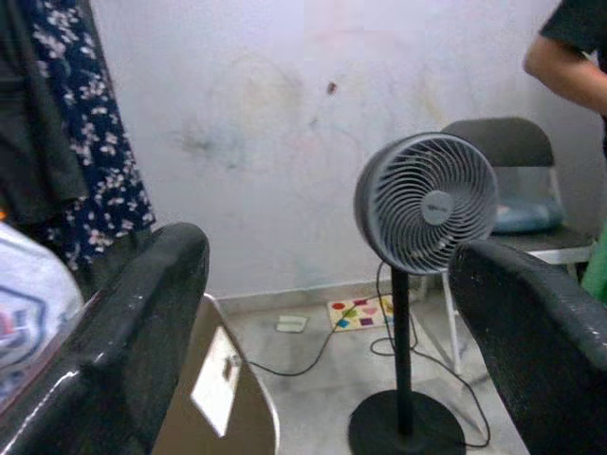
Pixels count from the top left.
Operator: Check which of the spot at pixel (69, 73) and the spot at pixel (560, 389) is farther from the camera.
Robot: The spot at pixel (69, 73)
Operator: Tell me if the spot at pixel (557, 350) is beyond 10 cm from the camera. Return a boolean.
Robot: False
Operator: Is the distance from the camera to the spot at pixel (21, 331) greater than the distance to the spot at pixel (529, 278)? Return a boolean.
Robot: True
Operator: Tell me the distance between the camera and the spot at pixel (458, 264). Give it in cm.
Robot: 10.2 cm
Operator: At what distance from the camera does the spot at pixel (433, 438) appear (cm)?
Robot: 95.3 cm
Operator: Work out how far the spot at pixel (433, 438) is from the spot at pixel (560, 389). Give it in cm.
Robot: 105.4 cm
